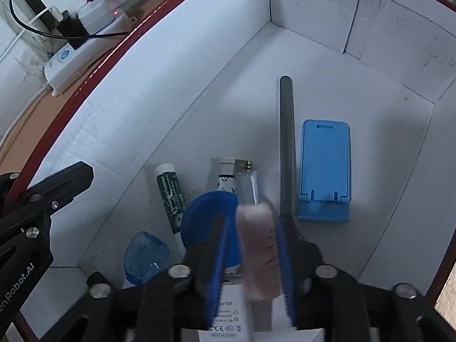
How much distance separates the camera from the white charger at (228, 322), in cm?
Somewhere near 13.2 cm.

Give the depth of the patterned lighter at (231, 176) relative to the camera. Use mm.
The depth is 182 mm.

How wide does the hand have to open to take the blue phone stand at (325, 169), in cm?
roughly 3.8 cm

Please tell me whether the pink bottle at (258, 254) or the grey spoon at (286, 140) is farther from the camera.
The more distant is the grey spoon.

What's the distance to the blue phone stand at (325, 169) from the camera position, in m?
0.182 m, roughly.

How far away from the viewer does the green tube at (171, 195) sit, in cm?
About 17.6 cm.

